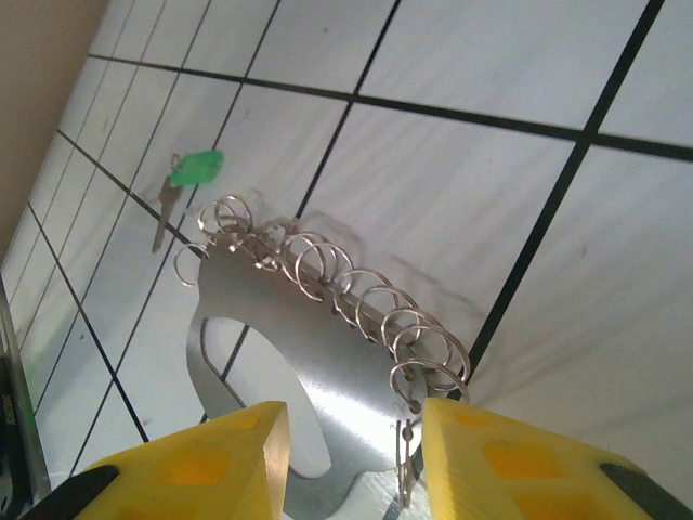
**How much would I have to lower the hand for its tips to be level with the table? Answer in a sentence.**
To bring its tips level with the table, the hand must descend 4.3cm.

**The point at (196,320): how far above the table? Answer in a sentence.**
Measured up from the table, the point at (196,320) is at 0.0cm.

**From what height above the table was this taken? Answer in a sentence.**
The camera is 12.1cm above the table.

